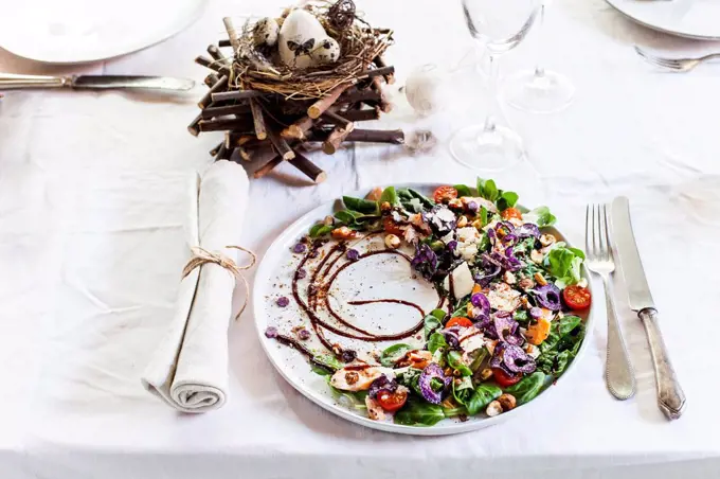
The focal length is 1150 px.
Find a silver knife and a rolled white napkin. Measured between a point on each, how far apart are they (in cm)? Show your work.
Silver knife: pixel (646, 311), depth ≈ 92.2 cm
Rolled white napkin: pixel (203, 299), depth ≈ 90.6 cm
Gap in the image plane ≈ 35.2 cm
Depth gap = 92.2 − 90.6 = 1.6 cm
Straight-line distance = √(gap in the image plane² + depth gap²) = √(35.2² + 1.6²) = 35.2 cm
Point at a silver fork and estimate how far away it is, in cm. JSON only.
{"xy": [605, 270], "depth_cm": 95.6}
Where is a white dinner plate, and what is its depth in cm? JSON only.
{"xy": [367, 317], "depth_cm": 94.0}
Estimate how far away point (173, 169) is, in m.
1.094
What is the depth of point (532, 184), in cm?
106.3
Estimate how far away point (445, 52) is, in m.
1.242
